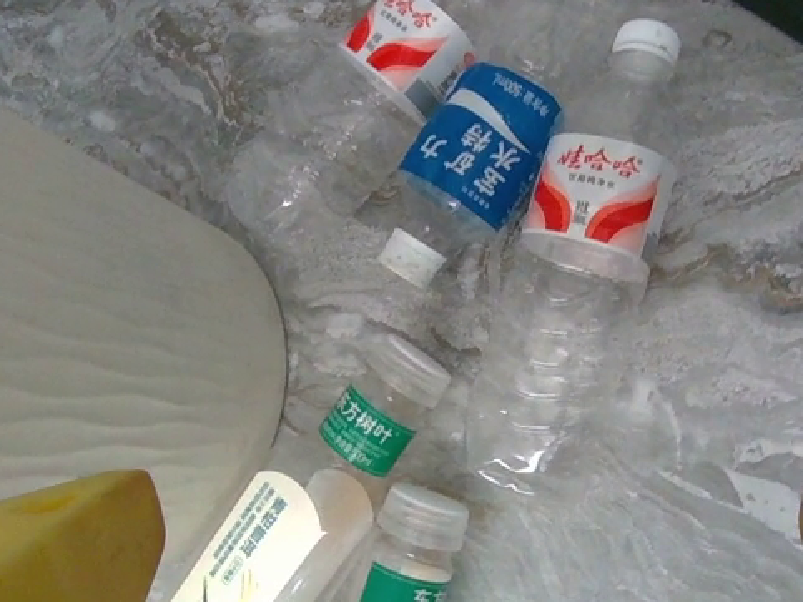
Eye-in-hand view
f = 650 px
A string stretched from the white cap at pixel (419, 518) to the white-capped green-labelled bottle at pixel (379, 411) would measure five centimetres.
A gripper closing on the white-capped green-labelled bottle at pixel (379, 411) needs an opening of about four centimetres.
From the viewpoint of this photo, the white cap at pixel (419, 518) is twenty-nine centimetres away.
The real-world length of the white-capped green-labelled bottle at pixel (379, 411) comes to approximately six centimetres.
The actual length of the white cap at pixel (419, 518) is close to four centimetres.
